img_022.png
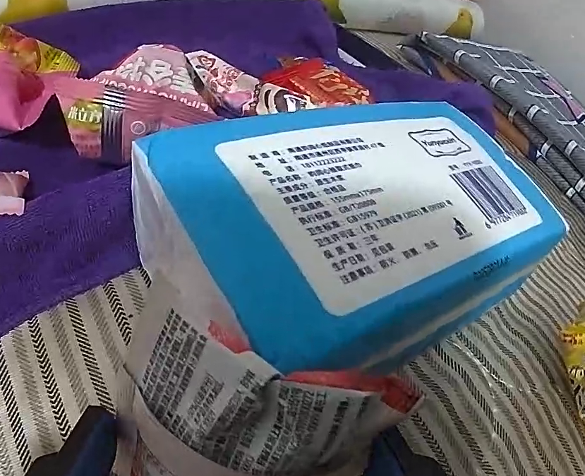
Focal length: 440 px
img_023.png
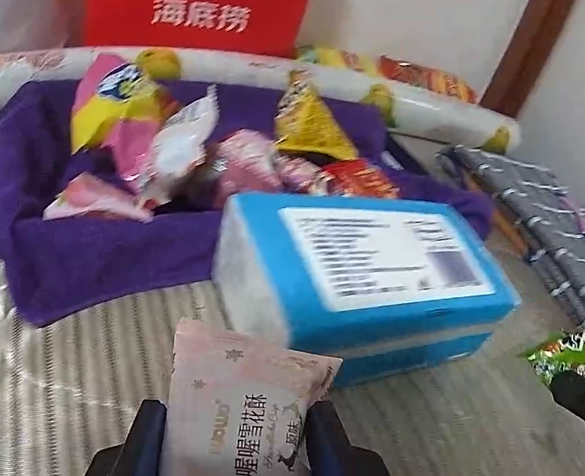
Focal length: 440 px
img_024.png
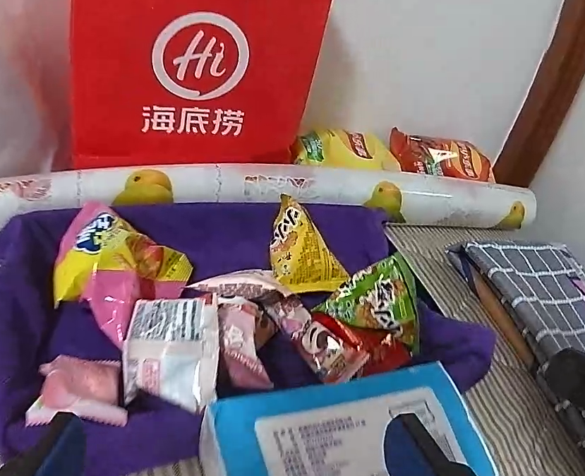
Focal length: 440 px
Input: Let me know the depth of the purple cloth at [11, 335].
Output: Roughly 21.9 cm from the viewpoint.
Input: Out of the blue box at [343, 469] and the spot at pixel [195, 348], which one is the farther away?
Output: The spot at pixel [195, 348] is deeper.
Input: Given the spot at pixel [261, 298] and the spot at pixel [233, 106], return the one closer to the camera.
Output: the spot at pixel [261, 298]
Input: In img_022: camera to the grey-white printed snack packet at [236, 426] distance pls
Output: The depth is 8.1 cm.
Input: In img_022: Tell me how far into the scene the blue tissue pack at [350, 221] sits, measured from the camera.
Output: The blue tissue pack at [350, 221] sits about 11.7 cm away.
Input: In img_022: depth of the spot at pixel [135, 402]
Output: Its depth is about 9.3 cm.
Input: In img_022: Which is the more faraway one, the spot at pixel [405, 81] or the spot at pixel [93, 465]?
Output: I think the spot at pixel [405, 81].
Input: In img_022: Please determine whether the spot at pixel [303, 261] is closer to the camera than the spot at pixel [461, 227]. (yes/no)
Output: yes
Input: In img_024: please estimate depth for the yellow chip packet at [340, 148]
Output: The depth is 51.4 cm.
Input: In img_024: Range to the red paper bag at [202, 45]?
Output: The camera is 34.5 cm from the red paper bag at [202, 45].
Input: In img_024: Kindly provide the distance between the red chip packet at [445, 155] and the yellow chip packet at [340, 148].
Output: Estimated: 18.6 cm.
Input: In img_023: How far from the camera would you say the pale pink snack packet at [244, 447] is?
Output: Its depth is about 9.8 cm.
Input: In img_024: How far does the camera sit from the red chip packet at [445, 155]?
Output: 59.9 cm or so.
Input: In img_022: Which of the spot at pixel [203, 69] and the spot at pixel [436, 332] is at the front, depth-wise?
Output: The spot at pixel [436, 332], I think.
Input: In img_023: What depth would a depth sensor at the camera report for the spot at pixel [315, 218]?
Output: Estimated at 21.4 cm.
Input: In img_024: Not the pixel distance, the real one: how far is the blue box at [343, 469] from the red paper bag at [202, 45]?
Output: Best guess: 33.5 cm.
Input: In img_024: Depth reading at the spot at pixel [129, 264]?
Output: About 27.1 cm from the camera.
